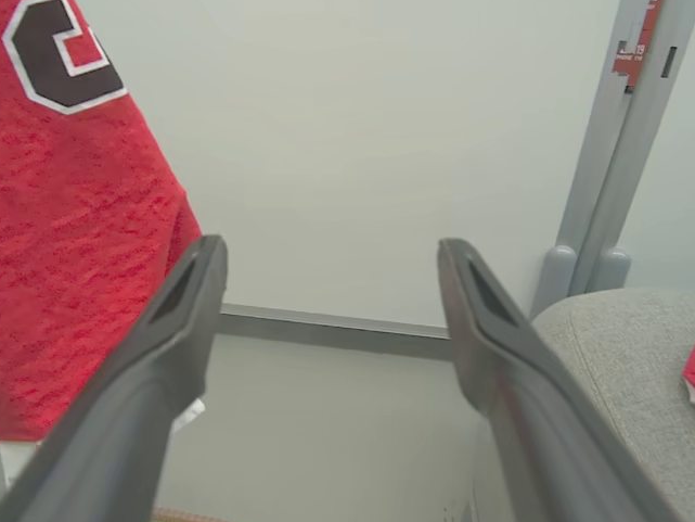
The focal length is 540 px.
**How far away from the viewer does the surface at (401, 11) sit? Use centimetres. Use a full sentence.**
From the lens, the surface at (401, 11) is about 60.3 cm away.

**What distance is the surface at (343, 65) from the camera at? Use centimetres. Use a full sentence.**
In this image, the depth of the surface at (343, 65) is roughly 63.8 cm.

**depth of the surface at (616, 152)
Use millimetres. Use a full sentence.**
In camera coordinates, the surface at (616, 152) has a depth of 666 mm.

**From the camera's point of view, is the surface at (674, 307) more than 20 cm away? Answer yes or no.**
yes

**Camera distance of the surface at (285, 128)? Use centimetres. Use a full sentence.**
From the lens, the surface at (285, 128) is about 68.2 cm away.

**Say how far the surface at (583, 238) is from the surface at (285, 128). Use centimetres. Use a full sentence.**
The actual distance between the surface at (583, 238) and the surface at (285, 128) is close to 41.8 cm.

